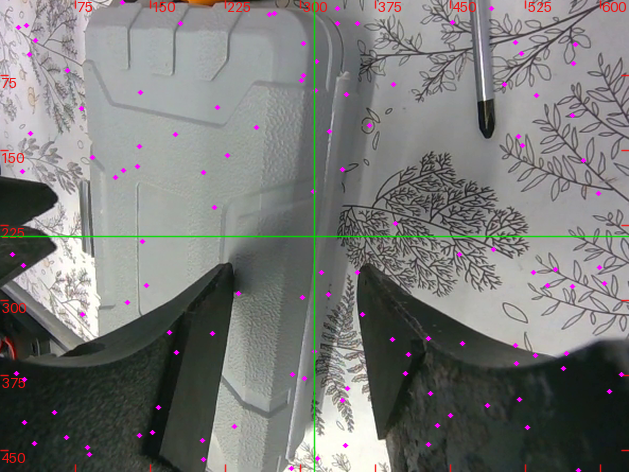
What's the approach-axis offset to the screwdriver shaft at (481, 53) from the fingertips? Approx. 4.3 cm.
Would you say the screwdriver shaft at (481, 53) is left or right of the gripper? Confirmed: right.
